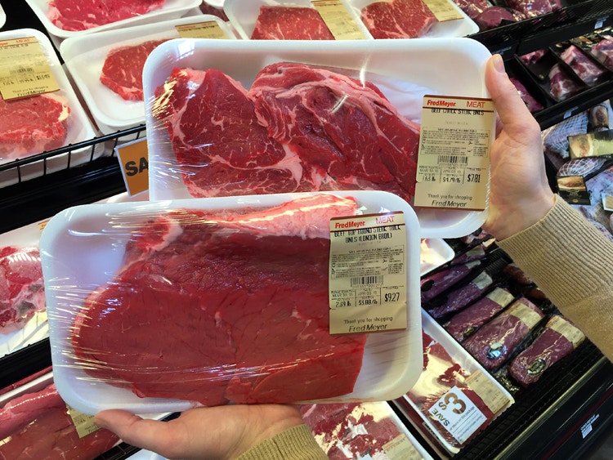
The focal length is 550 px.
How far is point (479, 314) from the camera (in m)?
0.700
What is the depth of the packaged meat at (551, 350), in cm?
66.2
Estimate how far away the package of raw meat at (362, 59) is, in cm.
45.6
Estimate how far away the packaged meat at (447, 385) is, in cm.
61.0
